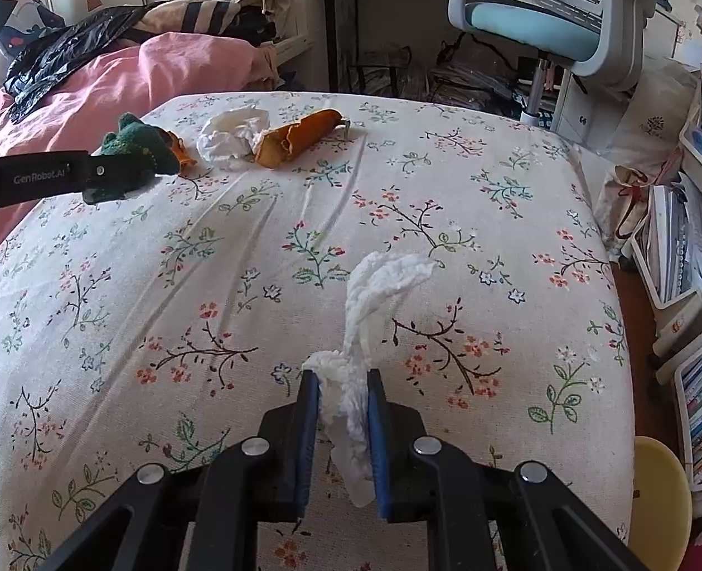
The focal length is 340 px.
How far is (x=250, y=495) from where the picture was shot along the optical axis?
6.1 centimetres

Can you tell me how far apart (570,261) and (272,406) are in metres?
0.18

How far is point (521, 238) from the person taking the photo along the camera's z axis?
0.621 ft

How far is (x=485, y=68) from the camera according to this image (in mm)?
1173

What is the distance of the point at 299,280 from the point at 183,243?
85 mm

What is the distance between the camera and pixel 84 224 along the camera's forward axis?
21.6cm

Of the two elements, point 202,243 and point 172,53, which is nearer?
point 202,243

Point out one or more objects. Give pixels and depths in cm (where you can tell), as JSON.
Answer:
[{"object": "long twisted white tissue", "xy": [375, 286]}, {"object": "yellow stool", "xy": [659, 498]}, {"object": "green toy", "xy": [138, 138], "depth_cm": 17.2}]

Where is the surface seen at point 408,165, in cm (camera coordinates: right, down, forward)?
(4.3, -8.9, 24.2)

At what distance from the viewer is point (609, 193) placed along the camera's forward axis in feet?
2.18

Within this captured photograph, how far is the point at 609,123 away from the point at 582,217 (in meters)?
0.73

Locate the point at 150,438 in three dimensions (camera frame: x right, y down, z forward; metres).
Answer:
(-0.084, 0.064, 0.115)

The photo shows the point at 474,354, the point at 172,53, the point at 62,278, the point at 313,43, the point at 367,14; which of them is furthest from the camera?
the point at 367,14

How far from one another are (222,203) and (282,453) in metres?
0.19

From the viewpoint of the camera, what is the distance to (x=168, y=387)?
0.13m

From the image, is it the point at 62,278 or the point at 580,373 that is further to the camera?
the point at 62,278

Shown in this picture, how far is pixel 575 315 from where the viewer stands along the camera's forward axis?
150 mm

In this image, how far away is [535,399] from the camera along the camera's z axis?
124 millimetres
